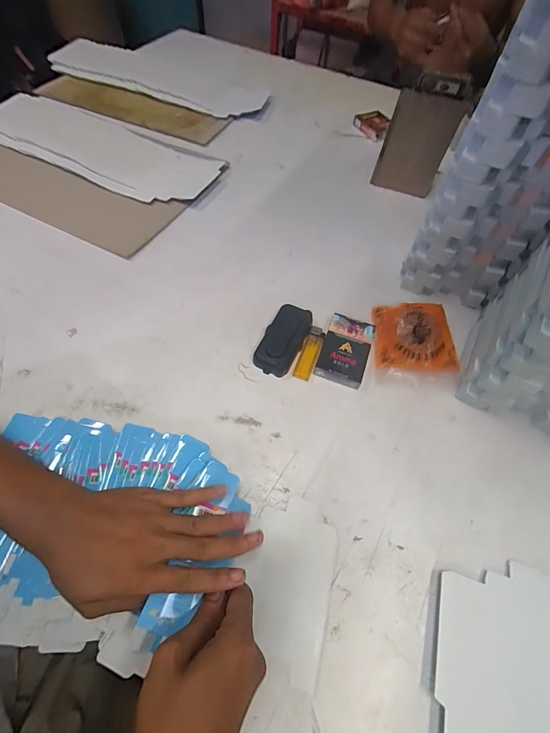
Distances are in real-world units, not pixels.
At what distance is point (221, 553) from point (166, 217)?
536mm

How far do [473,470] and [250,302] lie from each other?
35.8 cm

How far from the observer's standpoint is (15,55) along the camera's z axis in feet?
4.18

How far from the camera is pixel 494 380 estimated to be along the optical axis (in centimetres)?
36.1

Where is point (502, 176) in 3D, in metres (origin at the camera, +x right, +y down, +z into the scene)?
(0.245, -0.204, 0.348)

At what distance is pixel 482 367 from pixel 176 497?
36.3cm

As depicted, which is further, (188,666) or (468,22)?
(468,22)

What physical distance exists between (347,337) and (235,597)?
12.42 inches

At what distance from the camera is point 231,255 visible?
52.5cm

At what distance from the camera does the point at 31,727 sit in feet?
0.99

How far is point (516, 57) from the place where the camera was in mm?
277

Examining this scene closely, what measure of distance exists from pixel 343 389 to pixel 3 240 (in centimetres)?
58.4

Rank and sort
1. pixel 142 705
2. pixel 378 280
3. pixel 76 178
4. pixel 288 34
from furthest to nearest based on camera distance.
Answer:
pixel 288 34 → pixel 76 178 → pixel 378 280 → pixel 142 705

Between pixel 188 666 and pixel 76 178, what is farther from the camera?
pixel 76 178

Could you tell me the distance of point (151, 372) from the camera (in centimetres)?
41.7

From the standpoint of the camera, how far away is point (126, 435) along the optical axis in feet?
1.15

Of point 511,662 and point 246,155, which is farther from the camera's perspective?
point 246,155

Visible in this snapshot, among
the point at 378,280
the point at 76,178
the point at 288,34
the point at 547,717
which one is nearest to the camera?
the point at 547,717

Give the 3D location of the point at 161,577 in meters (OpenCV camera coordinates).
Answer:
(-0.090, 0.167, 0.255)

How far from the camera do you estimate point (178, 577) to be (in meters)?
0.26

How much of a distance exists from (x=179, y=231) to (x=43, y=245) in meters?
0.21

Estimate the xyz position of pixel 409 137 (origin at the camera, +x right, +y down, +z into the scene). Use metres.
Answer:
(0.226, -0.386, 0.544)

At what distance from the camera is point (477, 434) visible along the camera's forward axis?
400mm
